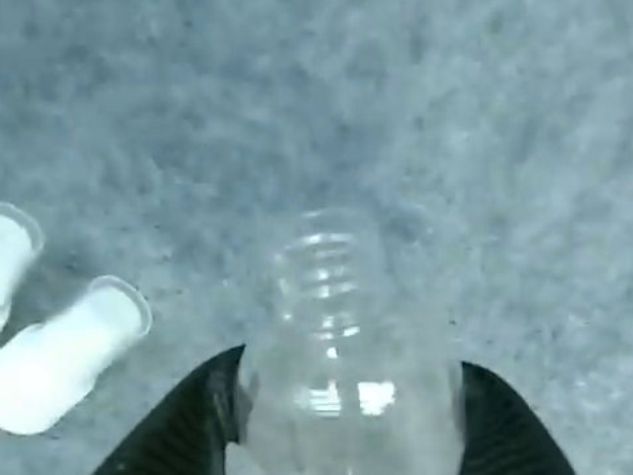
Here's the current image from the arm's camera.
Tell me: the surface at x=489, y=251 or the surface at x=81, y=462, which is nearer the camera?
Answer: Should be the surface at x=489, y=251.
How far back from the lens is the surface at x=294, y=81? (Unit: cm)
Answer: That's 12.5 centimeters.
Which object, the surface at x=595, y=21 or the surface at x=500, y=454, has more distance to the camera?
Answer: Farther: the surface at x=595, y=21
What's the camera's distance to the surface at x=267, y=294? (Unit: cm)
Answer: About 14.7 centimeters from the camera.
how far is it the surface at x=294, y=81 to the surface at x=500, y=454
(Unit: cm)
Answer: 8.2 centimeters
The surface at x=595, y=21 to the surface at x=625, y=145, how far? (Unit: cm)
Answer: Roughly 2.6 centimeters in a straight line.
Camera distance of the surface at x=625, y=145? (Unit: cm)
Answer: The surface at x=625, y=145 sits about 12.2 centimeters away.
